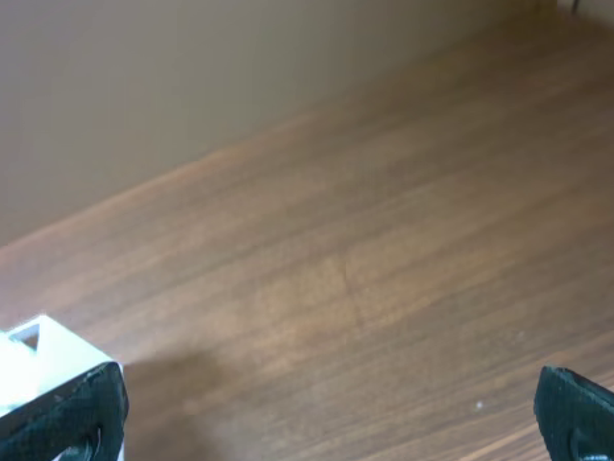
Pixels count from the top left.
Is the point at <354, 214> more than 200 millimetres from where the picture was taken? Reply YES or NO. YES
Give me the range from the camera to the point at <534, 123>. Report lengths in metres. Looks like 0.478 metres.
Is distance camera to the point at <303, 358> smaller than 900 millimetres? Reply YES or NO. YES
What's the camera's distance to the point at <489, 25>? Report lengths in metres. Maybe 0.636 metres.
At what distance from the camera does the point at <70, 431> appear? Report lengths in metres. It's 0.078 metres away.
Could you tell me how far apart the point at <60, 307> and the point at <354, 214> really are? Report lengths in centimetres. approx 36.6 centimetres
